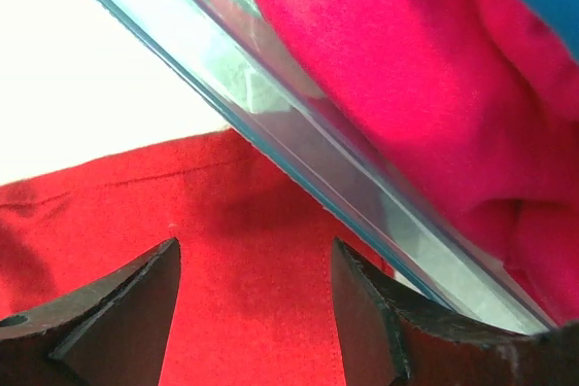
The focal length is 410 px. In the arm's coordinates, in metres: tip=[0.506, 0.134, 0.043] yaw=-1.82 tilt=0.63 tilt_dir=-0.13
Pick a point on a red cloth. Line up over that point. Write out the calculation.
Red cloth: pixel (253, 378)
Where the gripper would land: (260, 229)
Gap right in the picture ≈ -0.005 m
Gap up in the picture ≈ -0.075 m
Picture right, in the arm's axes = (cos(yaw), sin(yaw)) = (cos(-1.82), sin(-1.82)) = (-0.247, -0.969)
Picture up, in the arm's axes = (-sin(yaw), cos(yaw)) = (0.969, -0.247)
Move = gap right × picture right + gap up × picture up = -0.005 × (-0.247, -0.969) + (-0.075) × (0.969, -0.247) = (-0.071, 0.023) m
New position = tip + move = (0.506, 0.134) + (-0.071, 0.023) = (0.435, 0.157) m
Length of the move = √((-0.071)² + 0.023²) = 0.075 m
Lined up before the move (within 0.02 m)? 0.075 ≥ 0.02, so no
